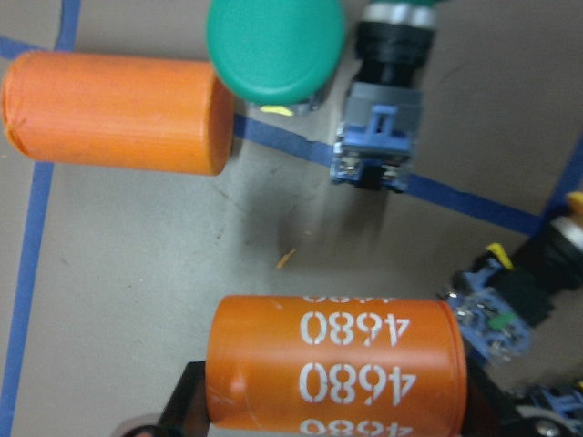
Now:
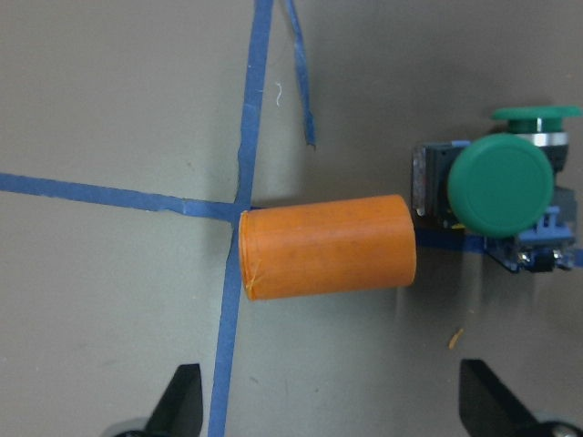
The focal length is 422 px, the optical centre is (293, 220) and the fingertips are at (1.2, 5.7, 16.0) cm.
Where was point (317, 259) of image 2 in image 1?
[88, 113]
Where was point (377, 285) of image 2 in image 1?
[169, 166]
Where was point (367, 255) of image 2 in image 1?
[148, 119]
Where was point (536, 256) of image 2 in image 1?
[364, 168]
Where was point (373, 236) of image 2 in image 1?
[159, 97]
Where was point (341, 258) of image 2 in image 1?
[117, 116]
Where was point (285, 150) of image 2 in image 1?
out of view
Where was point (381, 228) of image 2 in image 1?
[171, 89]
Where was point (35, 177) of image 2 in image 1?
out of view
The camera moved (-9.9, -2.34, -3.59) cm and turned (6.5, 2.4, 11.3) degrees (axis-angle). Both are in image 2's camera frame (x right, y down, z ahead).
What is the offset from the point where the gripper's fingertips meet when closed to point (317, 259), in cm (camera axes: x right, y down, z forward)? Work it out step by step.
Match in image 1: (88, 113)
Lens distortion: small
Corrected for the turn = (88, 113) rotated by (-6.5, -2.4, -11.3) degrees = (57, 204)
Disparity in x = 57 - 317 = -260 px
Pixels from centre = 57 - 293 = -236 px
Depth = (focal length * move right - pixels from centre * move ahead) / disparity = (422 * (-9.9) - (-236) * (-3.59)) / (-260) = (-4177.8 - 847.24) / (-260) = -5025.04 / (-260) = 19.3 cm
Right of the camera = (x - centre x) * depth / focal length = (317 - 293) * 19.3 / 422 = 1.1 cm
Down from the camera = (y - centre y) * depth / focal length = (259 - 220) * 19.3 / 422 = 1.8 cm
Offset = (right, down, depth) - fingertips = (1.1, 1.8, 19.3) - (1.2, 5.7, 16.0) = (-0.1, -3.9, 3.3) cm
Would the fingertips close on that exact spot? no
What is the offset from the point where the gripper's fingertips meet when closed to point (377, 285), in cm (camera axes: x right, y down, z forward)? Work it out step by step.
Match in image 1: (169, 166)
Lens distortion: small
Corrected for the turn = (169, 166) rotated by (-6.5, -2.4, -11.3) degrees = (147, 241)
Disparity in x = 147 - 377 = -230 px
Pixels from centre = 147 - 293 = -146 px
Depth = (focal length * move right - pixels from centre * move ahead) / disparity = (422 * (-9.9) - (-146) * (-3.59)) / (-230) = (-4177.8 - 524.14) / (-230) = -4701.94 / (-230) = 20.4 cm
Right of the camera = (x - centre x) * depth / focal length = (377 - 293) * 20.4 / 422 = 4.1 cm
Down from the camera = (y - centre y) * depth / focal length = (285 - 220) * 20.4 / 422 = 3.1 cm
Offset = (right, down, depth) - fingertips = (4.1, 3.1, 20.4) - (1.2, 5.7, 16.0) = (2.9, -2.6, 4.4) cm
Would the fingertips close on that exact spot? no
